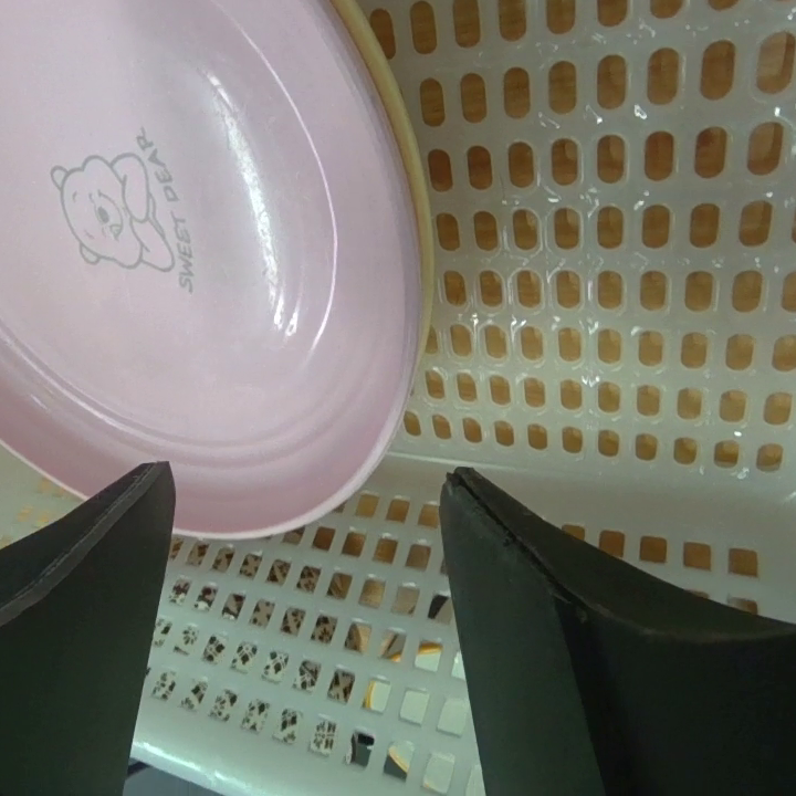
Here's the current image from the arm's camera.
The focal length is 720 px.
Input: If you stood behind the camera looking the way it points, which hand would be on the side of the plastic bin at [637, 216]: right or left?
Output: right
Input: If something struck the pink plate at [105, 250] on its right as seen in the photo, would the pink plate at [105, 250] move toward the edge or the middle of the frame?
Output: the edge
